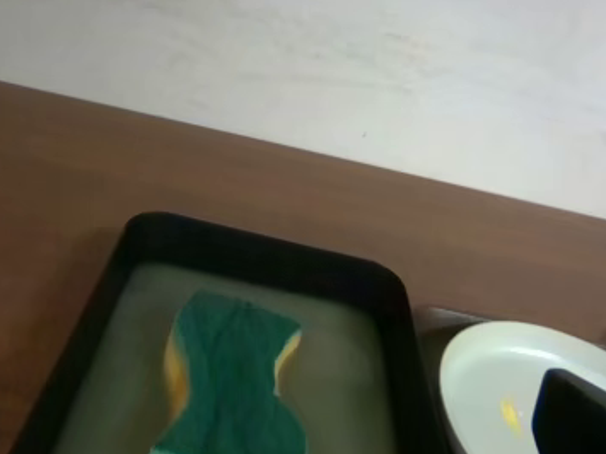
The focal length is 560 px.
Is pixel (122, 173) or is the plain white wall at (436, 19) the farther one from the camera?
The plain white wall at (436, 19).

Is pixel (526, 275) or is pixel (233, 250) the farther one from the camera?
Pixel (526, 275).

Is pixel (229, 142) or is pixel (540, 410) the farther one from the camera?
Pixel (229, 142).

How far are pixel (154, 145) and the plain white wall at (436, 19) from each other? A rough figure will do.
31 cm.

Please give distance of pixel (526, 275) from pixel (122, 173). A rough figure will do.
38 cm.

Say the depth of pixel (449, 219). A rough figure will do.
59 cm.

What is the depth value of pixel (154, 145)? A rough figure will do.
55 cm.

